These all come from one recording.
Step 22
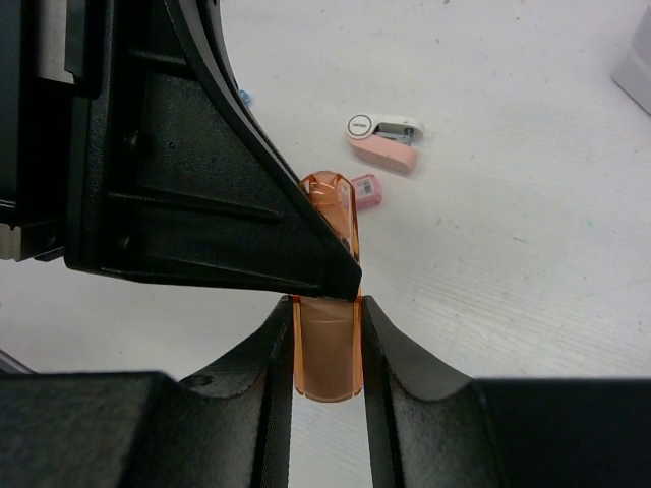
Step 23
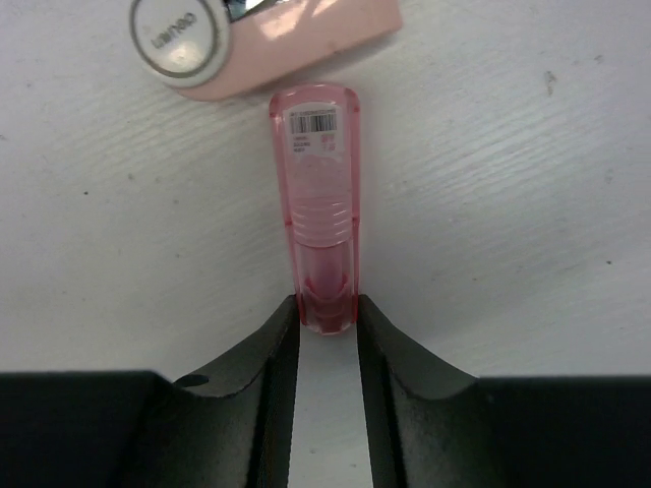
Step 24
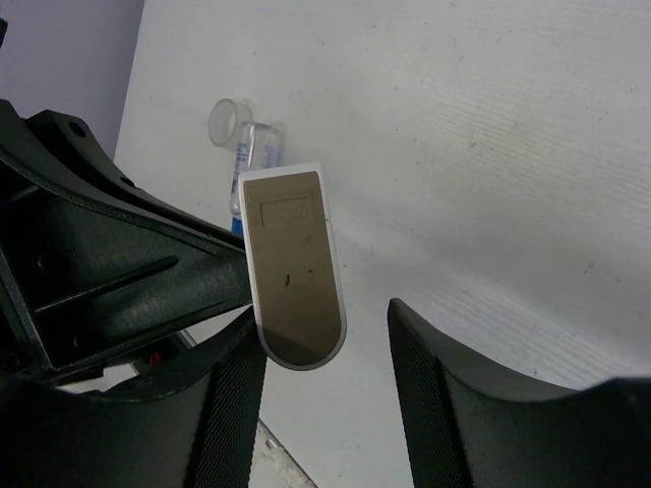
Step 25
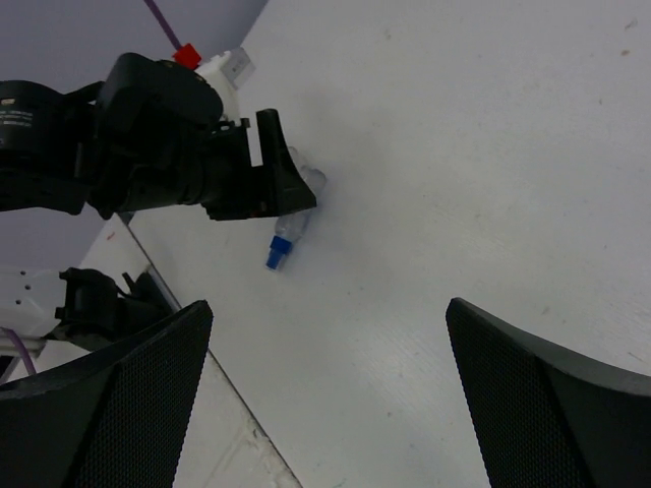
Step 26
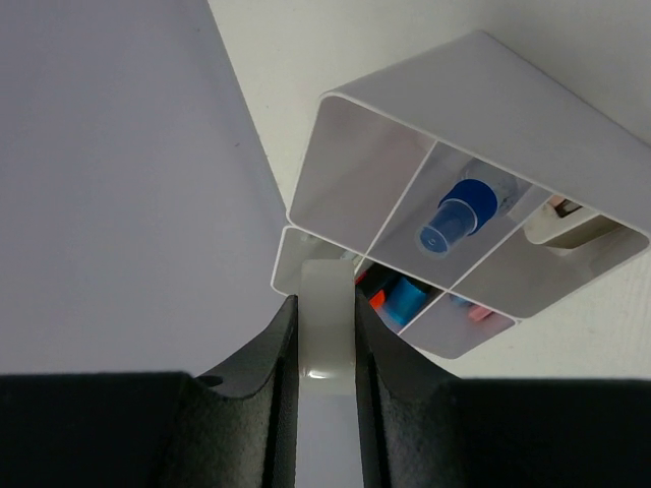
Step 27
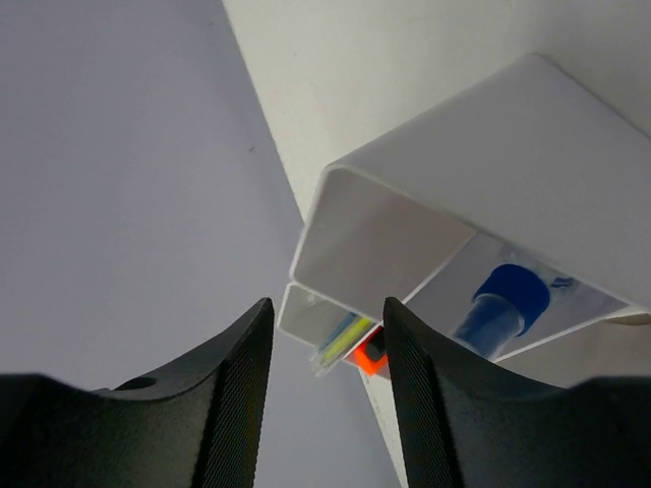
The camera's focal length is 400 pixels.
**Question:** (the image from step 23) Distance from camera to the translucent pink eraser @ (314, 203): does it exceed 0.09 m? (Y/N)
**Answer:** Y.

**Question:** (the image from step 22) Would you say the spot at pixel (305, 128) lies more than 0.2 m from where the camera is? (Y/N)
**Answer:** Y.

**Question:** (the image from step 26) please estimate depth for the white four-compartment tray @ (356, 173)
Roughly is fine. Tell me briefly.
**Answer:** 0.25 m.

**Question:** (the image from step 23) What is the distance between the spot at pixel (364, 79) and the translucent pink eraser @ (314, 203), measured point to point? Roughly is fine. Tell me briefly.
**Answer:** Somewhere around 0.04 m.

